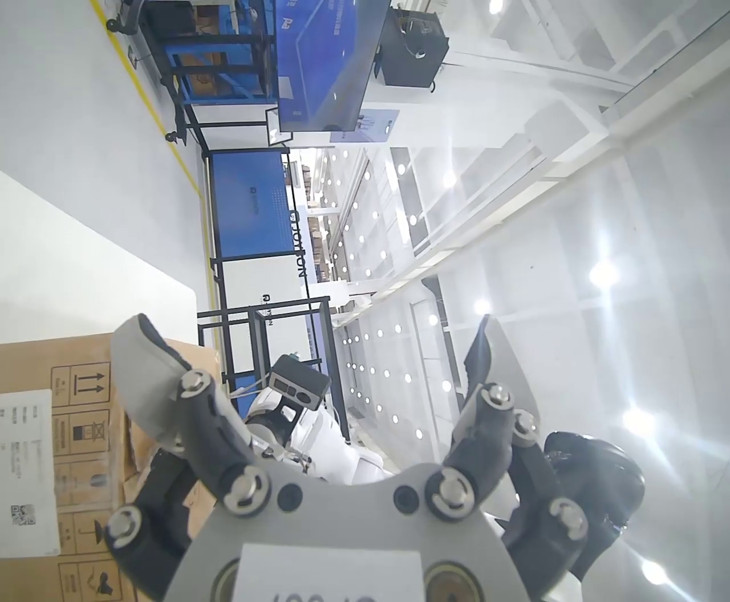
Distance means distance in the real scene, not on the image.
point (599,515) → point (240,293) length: 3.33 meters
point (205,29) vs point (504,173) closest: point (205,29)
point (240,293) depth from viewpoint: 3.24 meters
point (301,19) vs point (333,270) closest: point (301,19)
